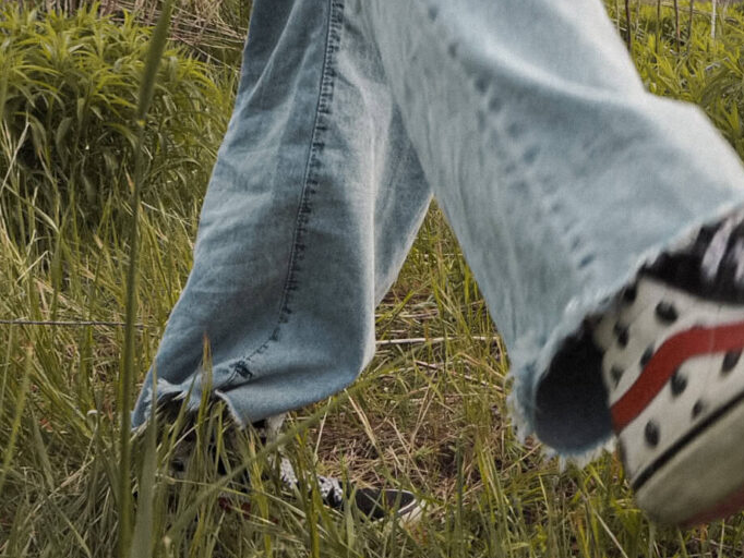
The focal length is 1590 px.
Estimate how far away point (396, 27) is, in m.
1.056
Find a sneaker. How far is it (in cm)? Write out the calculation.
Pixel: (288, 476)
Opposite edges: (172, 421), (418, 514)
Size in the image = √((418 - 172)² + (514 - 421)²) = 263 px
Real size ≈ 23.4 cm
Distance = focal length × real size / size in the image = 1590 × 23.4 / 263 = 141.5 cm
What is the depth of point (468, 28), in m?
1.018
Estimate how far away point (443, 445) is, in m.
1.623
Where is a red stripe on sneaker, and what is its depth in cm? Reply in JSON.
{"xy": [700, 347], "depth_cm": 96.0}
